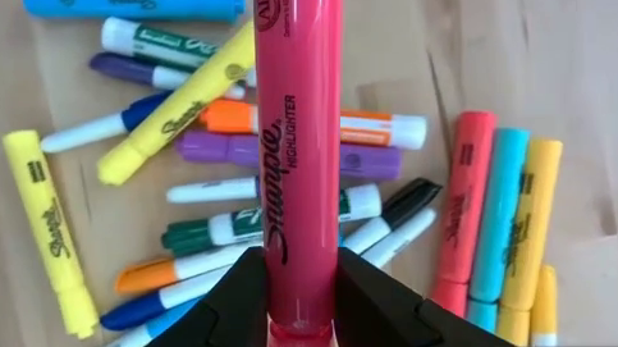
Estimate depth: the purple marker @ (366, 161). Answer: Approximately 222 millimetres.
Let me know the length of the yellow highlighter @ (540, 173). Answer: It measures roughly 92 millimetres.
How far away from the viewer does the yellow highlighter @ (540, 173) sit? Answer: 219 millimetres, roughly.
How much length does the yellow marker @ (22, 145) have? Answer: I'd guess 120 millimetres.
